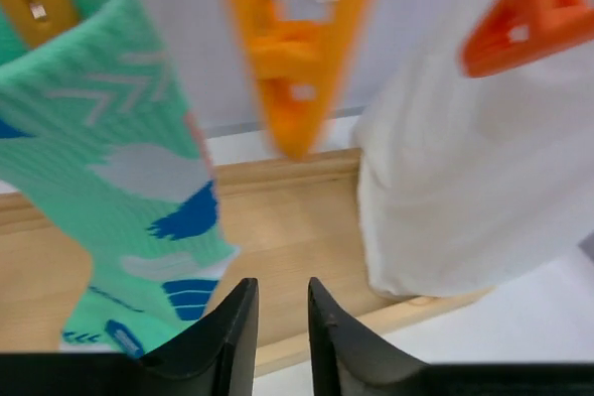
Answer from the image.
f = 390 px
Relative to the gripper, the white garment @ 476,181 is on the right.
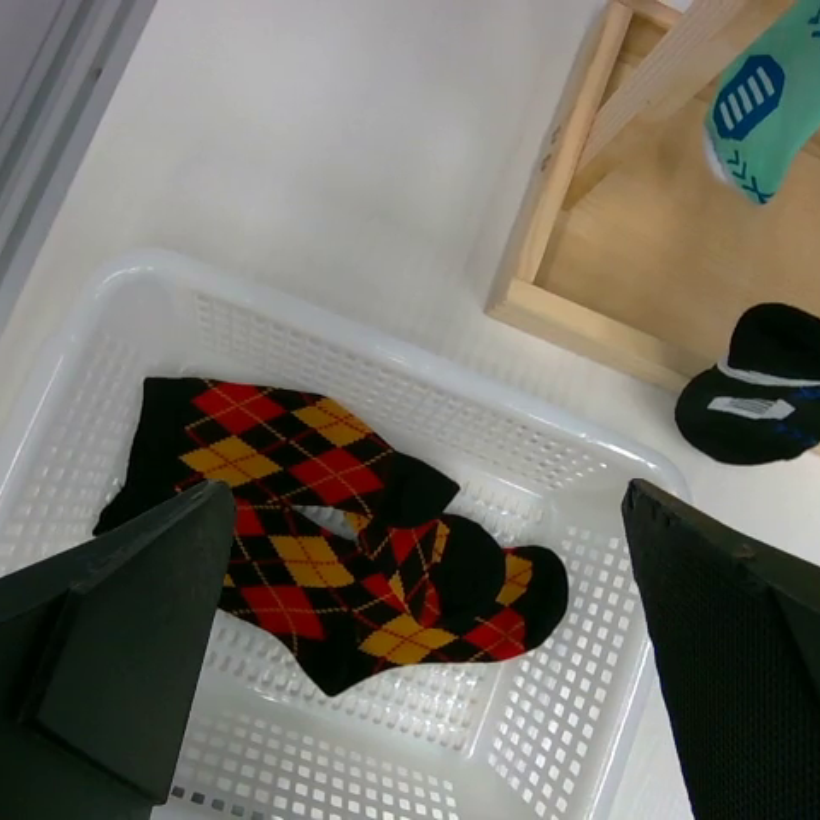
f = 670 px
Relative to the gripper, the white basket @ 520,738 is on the right.
